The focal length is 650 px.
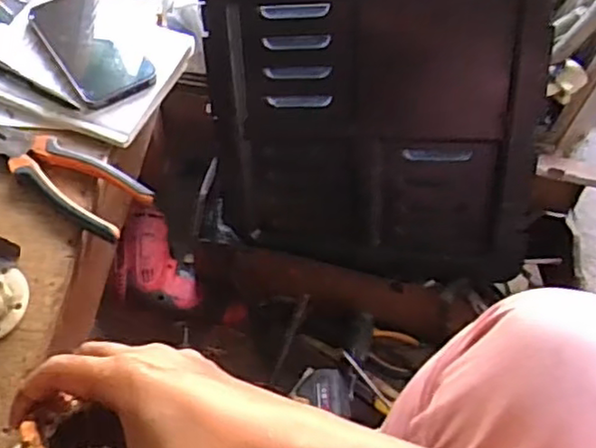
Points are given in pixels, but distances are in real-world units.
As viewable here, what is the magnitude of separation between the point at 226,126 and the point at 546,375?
45.6 centimetres

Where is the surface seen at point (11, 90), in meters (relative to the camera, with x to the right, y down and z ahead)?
(-0.282, -0.132, 0.613)

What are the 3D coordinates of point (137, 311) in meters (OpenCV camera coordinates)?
(-0.206, 0.112, 0.821)

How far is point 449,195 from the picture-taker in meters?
0.73

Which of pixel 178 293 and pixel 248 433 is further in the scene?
pixel 178 293

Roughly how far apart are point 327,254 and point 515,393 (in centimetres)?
42.1

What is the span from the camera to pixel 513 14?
611mm

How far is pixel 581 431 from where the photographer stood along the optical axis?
0.38 meters

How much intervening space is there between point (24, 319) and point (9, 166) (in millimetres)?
146

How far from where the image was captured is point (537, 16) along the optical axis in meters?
0.60

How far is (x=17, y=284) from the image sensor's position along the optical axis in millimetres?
523

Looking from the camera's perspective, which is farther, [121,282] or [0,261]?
[121,282]

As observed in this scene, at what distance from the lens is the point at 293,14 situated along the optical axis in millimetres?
660

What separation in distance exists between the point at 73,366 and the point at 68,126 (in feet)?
1.16

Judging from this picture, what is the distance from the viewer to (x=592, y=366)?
15.04 inches

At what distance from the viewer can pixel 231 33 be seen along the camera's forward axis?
0.67m

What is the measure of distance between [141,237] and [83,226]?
300 mm

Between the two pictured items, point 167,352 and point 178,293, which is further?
point 178,293

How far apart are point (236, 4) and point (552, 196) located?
45.6 cm

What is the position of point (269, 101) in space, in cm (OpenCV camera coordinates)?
(-3.3, -13.6, 71.4)

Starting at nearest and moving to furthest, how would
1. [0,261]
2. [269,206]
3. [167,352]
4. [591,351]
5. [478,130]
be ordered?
[167,352] < [591,351] < [0,261] < [478,130] < [269,206]

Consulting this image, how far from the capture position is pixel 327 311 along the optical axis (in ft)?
2.71

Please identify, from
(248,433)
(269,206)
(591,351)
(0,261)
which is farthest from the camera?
(269,206)
